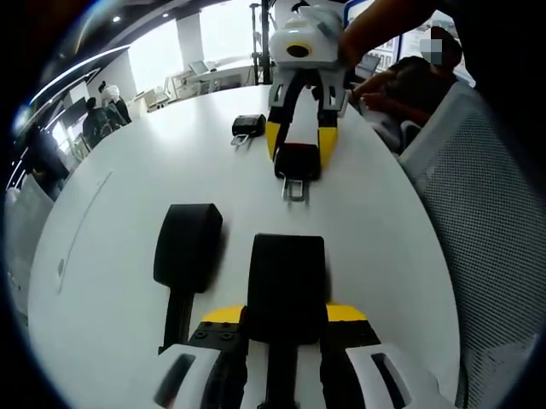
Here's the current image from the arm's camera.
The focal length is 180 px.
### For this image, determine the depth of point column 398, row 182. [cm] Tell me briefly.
The range from the camera to point column 398, row 182 is 20 cm.

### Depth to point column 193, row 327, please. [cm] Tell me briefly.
The depth of point column 193, row 327 is 12 cm.

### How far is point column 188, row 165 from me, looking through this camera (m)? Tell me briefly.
The range from the camera to point column 188, row 165 is 0.24 m.

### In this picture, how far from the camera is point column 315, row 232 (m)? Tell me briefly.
The estimated depth of point column 315, row 232 from the camera is 0.16 m.

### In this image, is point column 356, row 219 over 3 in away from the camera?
yes

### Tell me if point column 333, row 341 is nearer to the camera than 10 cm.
yes

